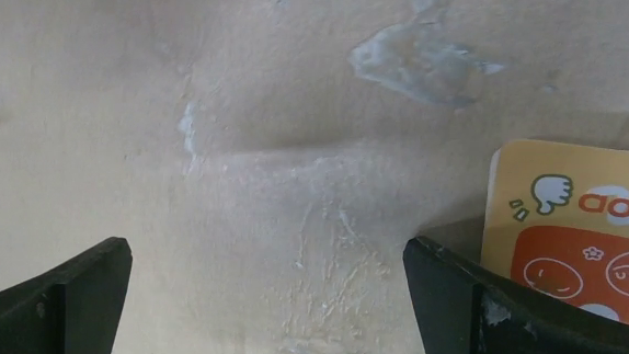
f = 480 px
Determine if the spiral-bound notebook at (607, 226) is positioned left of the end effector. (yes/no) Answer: no
